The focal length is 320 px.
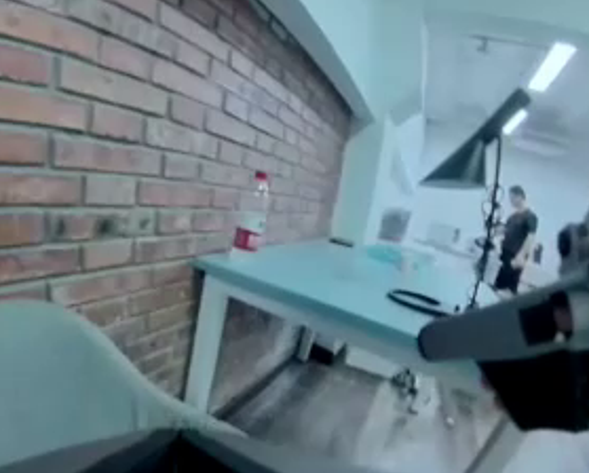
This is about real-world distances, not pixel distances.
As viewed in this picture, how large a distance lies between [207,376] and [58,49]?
2.747ft

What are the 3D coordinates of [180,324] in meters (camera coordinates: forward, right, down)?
(0.754, -0.280, 0.224)

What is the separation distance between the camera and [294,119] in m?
1.15

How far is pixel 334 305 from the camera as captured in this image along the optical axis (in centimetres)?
64.3

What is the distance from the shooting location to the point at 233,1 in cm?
70.8

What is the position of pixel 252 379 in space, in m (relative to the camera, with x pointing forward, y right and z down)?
(1.340, -0.158, 0.630)

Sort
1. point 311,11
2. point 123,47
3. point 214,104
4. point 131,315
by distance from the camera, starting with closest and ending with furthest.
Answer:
point 123,47 < point 131,315 < point 214,104 < point 311,11

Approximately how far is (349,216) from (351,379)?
0.94 m

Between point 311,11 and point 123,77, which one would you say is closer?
point 123,77

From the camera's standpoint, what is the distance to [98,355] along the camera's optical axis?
311mm

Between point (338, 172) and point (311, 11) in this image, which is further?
point (338, 172)

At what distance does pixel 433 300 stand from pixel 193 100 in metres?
0.74

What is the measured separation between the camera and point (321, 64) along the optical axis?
1.14 meters

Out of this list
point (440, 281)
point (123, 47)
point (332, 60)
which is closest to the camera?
point (123, 47)

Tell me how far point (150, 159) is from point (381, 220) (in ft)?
6.36

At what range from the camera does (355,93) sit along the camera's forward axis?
1416mm

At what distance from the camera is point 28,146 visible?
0.33 metres

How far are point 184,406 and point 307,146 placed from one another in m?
1.12

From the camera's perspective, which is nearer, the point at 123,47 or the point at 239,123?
the point at 123,47

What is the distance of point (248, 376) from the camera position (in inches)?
50.42

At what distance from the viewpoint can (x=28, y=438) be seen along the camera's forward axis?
22.1 cm

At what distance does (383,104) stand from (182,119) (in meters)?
1.42

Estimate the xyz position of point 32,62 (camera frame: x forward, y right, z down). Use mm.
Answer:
(312, -328, -259)
